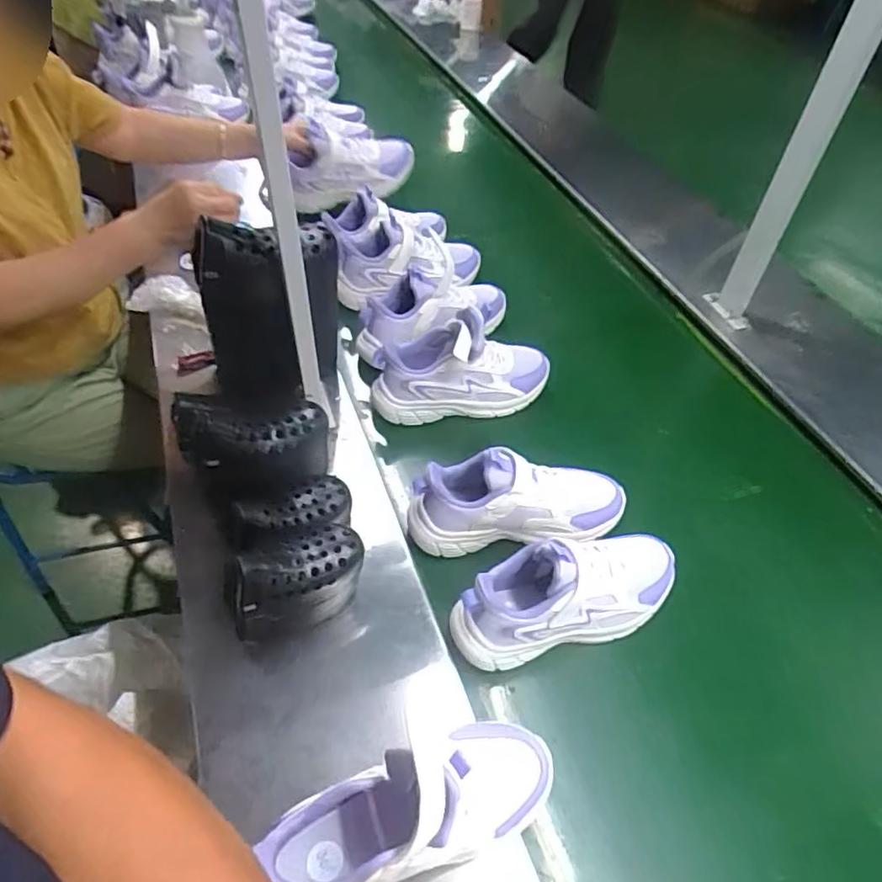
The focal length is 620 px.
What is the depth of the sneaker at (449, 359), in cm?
82.5
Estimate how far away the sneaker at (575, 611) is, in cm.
61.6
